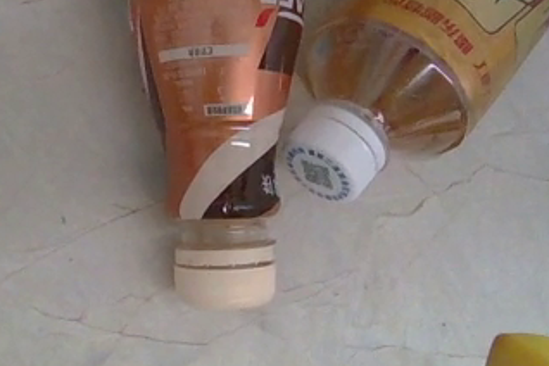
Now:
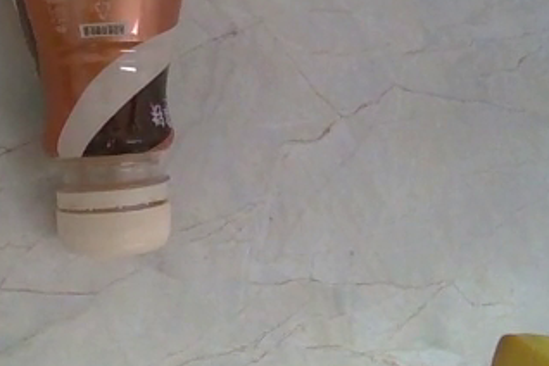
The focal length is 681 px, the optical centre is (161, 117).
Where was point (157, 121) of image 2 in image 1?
[267, 190]
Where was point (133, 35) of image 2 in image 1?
[248, 115]
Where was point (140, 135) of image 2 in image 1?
[251, 202]
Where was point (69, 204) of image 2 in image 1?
[187, 260]
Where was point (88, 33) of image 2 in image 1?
[211, 112]
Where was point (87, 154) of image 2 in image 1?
[205, 217]
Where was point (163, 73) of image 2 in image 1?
[272, 148]
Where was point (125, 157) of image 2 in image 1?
[236, 221]
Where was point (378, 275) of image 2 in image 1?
[471, 348]
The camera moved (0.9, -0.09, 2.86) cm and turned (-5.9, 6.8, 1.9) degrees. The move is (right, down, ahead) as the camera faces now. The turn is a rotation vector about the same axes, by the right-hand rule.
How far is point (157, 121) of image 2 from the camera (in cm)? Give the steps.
In image 1: (267, 190)
Lens distortion: small
Without the rotation = (267, 190) rotated by (5.9, -6.8, -1.9) degrees = (186, 117)
Parallax in x = 186 - 157 = 29 px
Pixels from centre = 186 - 161 = 25 px
Depth = (focal length * move right - pixels from centre * move ahead) / parallax = (681 * 0.9 - 25 * 2.86) / 29 = (612.9 - 71.5) / 29 = 541.4 / 29 = 18.7 cm
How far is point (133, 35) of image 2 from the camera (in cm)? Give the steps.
In image 1: (248, 115)
Lens distortion: small
Without the rotation = (248, 115) rotated by (5.9, -6.8, -1.9) degrees = (166, 43)
Parallax in x = 166 - 133 = 33 px
Pixels from centre = 166 - 161 = 5 px
Depth = (focal length * move right - pixels from centre * move ahead) / parallax = (681 * 0.9 - 5 * 2.86) / 33 = (612.9 - 14.3) / 33 = 598.6 / 33 = 18.1 cm
